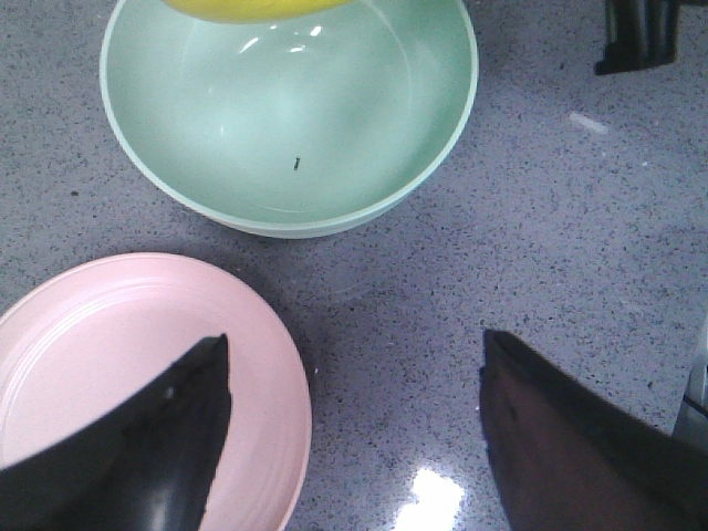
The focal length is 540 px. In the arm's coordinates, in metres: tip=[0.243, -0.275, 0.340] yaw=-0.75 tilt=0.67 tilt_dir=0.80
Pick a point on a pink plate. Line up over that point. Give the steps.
Pink plate: at (108, 323)
Where the gripper would land: (335, 413)
Gap right in the image ≈ -0.136 m
Gap up in the image ≈ 0.047 m
Image right, in the arm's axes = (cos(yaw), sin(yaw)) = (cos(-0.75), sin(-0.75)) = (0.732, -0.682)
Image up, in the arm's axes = (-sin(yaw), cos(yaw)) = (0.682, 0.732)
Move = gap right × image right + gap up × image up = -0.136 × (0.732, -0.682) + 0.047 × (0.682, 0.732) = (-0.067, 0.127) m
Target = tip + move = (0.243, -0.275) + (-0.067, 0.127) = (0.176, -0.148) m
Distance to move = √((-0.067)² + 0.127²) = 0.144 m
Lined up before the move (within 0.02 m)? 0.144 ≥ 0.02, so no
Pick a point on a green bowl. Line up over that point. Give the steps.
Green bowl: at (293, 127)
Where the gripper would land: (335, 413)
Gap right in the image ≈ -0.034 m
Gap up in the image ≈ 0.180 m
Image right, in the arm's axes = (cos(yaw), sin(yaw)) = (cos(-0.75), sin(-0.75)) = (0.732, -0.682)
Image up, in the arm's axes = (-sin(yaw), cos(yaw)) = (0.682, 0.732)
Move = gap right × image right + gap up × image up = -0.034 × (0.732, -0.682) + 0.180 × (0.682, 0.732) = (0.098, 0.155) m
Target = tip + move = (0.243, -0.275) + (0.098, 0.155) = (0.341, -0.120) m
Distance to move = √(0.098² + 0.155²) = 0.183 m
Lined up before the move (within 0.02 m)? 0.183 ≥ 0.02, so no
